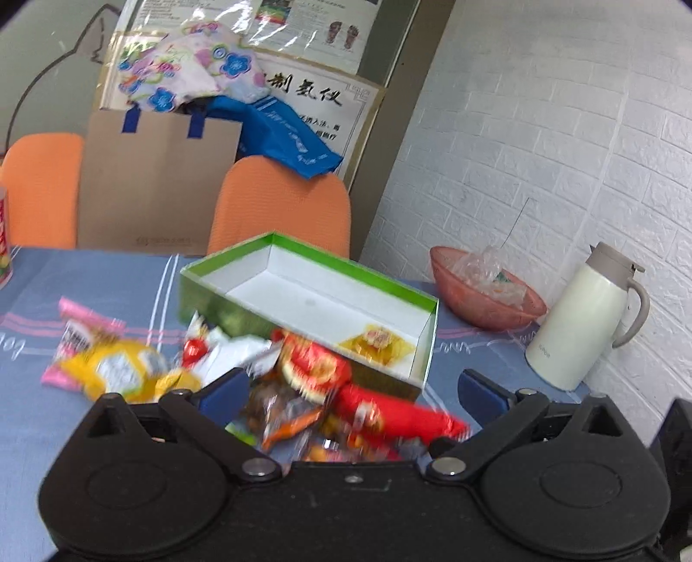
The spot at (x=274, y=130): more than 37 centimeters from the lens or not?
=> yes
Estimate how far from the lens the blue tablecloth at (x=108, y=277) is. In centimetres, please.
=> 34.3 centimeters
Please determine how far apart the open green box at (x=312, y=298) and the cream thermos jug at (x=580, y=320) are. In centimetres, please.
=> 42.7 centimeters
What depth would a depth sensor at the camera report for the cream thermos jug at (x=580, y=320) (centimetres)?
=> 42.5 centimeters
